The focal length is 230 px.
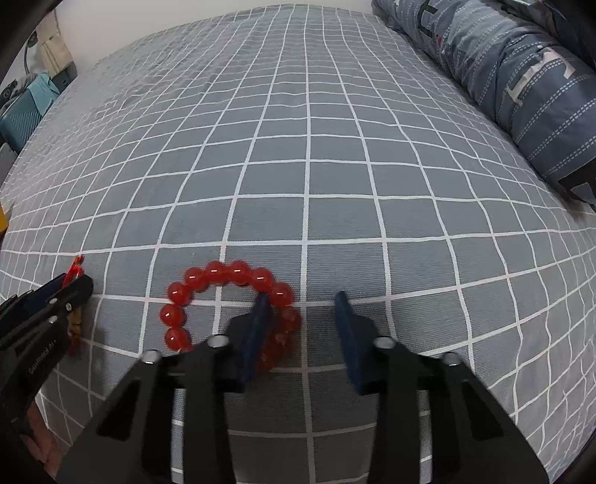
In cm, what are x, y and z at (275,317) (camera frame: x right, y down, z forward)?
(-1.3, 3.5, 10.4)

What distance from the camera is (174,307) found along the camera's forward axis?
0.338 feet

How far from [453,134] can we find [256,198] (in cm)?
22.7

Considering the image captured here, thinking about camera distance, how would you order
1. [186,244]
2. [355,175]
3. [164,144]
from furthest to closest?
[164,144], [355,175], [186,244]

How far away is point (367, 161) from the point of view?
16.5 cm

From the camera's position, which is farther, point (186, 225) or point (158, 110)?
point (158, 110)

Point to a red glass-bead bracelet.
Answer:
(214, 270)

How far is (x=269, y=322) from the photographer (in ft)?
0.32

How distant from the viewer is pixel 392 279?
4.66 inches

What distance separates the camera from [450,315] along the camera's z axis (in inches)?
4.17

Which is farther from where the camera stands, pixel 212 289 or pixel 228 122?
pixel 228 122

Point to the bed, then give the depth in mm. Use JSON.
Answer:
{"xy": [428, 149], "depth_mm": 177}

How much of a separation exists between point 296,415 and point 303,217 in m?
0.11

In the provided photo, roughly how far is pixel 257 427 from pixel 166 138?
0.837 ft

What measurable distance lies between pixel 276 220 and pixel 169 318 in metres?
0.08

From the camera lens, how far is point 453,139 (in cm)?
19.1

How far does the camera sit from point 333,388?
92 mm

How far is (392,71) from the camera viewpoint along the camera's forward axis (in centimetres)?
29.2

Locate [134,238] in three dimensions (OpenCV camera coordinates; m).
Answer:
(-0.119, -0.003, 0.130)
